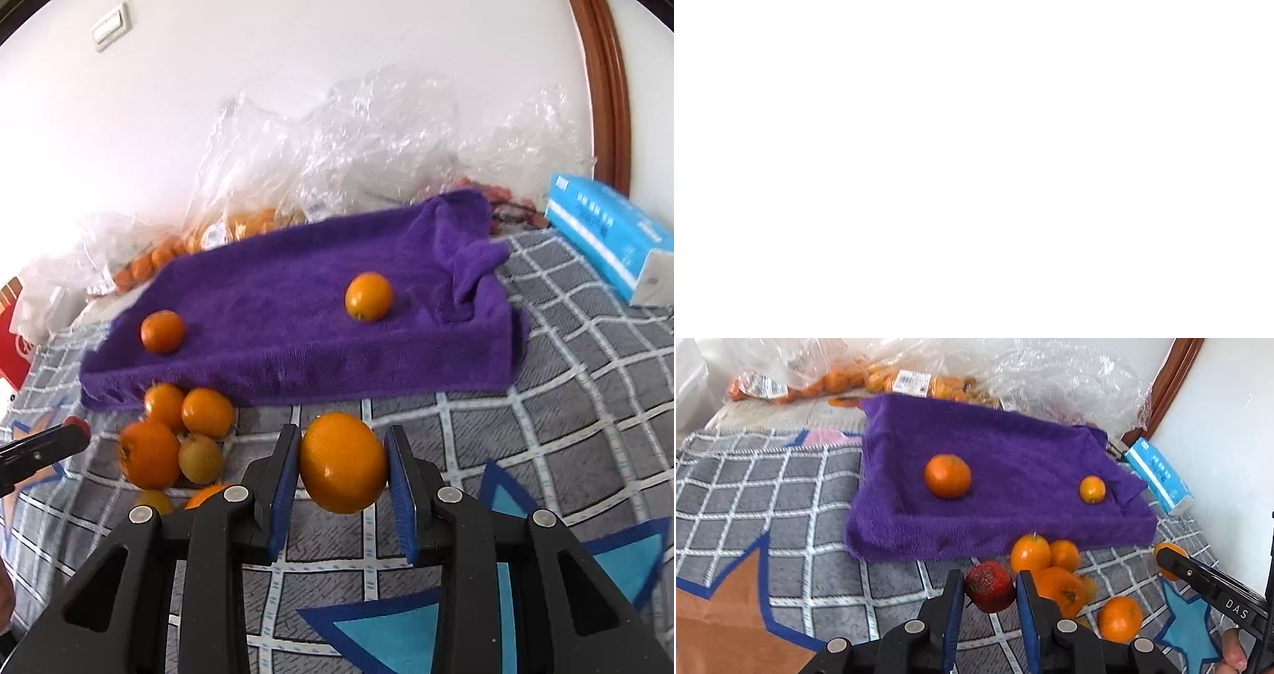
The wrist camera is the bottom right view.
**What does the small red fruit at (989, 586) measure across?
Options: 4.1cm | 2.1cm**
2.1cm

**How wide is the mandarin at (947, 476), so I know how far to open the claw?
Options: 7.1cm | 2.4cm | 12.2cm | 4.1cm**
4.1cm

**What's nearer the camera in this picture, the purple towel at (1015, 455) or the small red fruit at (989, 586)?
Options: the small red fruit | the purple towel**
the small red fruit

